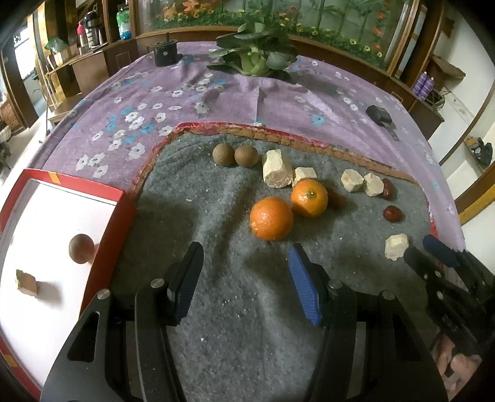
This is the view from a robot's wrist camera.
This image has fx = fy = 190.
> What's smaller in real life, the brown round fruit at (246, 155) or the orange at (270, 218)?
the brown round fruit
> To reach the purple flowered cloth at (105, 140), which way would the orange at (270, 218) need to slide across the image, right or left?
left
> Which way does the orange at (270, 218) need to move relative to the camera to reach the leafy plant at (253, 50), farther or closer?
farther
> Horizontal direction for moving the purple flowered cloth at (105, 140) to the brown round fruit at (246, 155)? (left/right)
right
> In this wrist-camera shot, is the purple flowered cloth at (105, 140) to the right or the left of the leafy plant?
left
